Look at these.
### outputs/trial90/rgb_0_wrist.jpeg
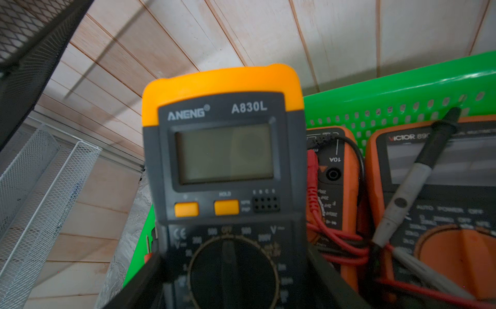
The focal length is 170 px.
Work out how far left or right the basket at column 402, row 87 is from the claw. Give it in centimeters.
Looks like 11.7 cm right.
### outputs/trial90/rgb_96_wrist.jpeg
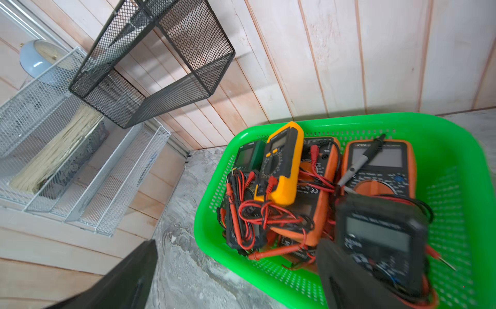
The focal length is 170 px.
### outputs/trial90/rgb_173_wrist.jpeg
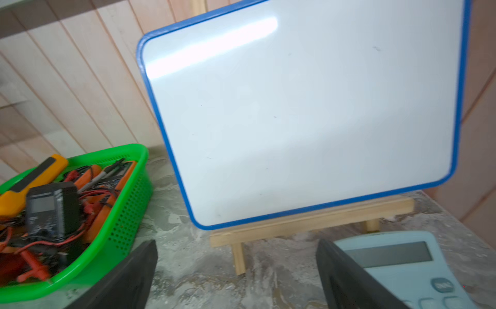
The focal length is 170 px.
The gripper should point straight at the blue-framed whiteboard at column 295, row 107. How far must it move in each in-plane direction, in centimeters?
You'd go 5.8 cm right and 4.7 cm up.
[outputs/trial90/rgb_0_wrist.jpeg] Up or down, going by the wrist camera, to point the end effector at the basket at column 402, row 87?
That's a move up.
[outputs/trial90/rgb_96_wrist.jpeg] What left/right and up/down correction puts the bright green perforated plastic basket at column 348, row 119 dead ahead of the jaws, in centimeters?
Shift it 18.1 cm right and 0.5 cm up.
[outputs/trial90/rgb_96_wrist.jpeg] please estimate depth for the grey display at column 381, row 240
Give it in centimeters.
I'd say 15.8 cm.
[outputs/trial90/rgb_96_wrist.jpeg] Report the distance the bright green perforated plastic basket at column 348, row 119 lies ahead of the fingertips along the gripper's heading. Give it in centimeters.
That'd be 21.7 cm.
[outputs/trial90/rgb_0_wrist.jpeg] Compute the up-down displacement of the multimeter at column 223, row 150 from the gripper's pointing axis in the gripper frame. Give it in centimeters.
That's 6.0 cm up, gripper frame.
